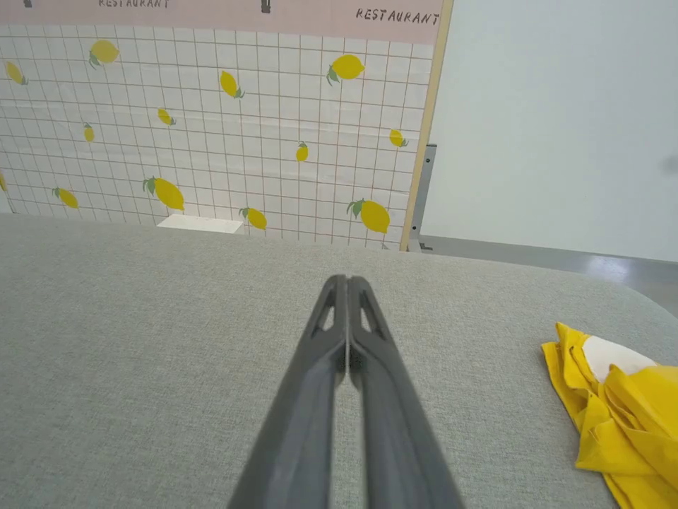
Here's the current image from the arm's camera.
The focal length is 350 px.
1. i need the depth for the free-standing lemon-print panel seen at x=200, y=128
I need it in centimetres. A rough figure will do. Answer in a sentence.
Looking through the camera, the free-standing lemon-print panel seen at x=200, y=128 is about 89 cm away.
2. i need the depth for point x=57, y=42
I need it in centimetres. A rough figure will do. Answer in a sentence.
Looking through the camera, point x=57, y=42 is about 82 cm away.
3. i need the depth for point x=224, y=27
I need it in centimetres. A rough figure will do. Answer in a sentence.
Looking through the camera, point x=224, y=27 is about 77 cm away.
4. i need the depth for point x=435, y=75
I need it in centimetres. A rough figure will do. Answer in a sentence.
Looking through the camera, point x=435, y=75 is about 77 cm away.
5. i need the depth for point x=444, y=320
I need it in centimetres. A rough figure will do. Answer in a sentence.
Looking through the camera, point x=444, y=320 is about 34 cm away.
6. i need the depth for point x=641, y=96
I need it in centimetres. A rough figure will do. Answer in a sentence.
Looking through the camera, point x=641, y=96 is about 90 cm away.
